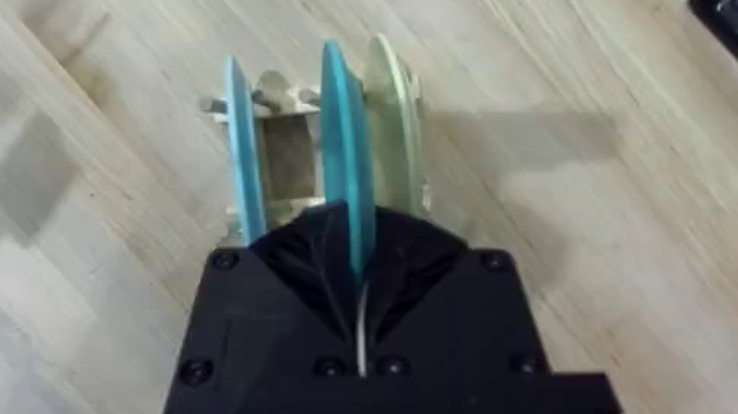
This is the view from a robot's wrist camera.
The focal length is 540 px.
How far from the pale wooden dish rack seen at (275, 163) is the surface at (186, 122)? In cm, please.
about 6.3 cm
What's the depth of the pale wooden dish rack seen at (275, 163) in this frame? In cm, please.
about 34.2 cm
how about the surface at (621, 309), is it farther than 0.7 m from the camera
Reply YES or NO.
NO
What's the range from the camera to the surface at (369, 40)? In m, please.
about 0.334 m
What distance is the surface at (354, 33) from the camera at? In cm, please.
about 33.3 cm
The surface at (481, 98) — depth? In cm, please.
about 33.8 cm
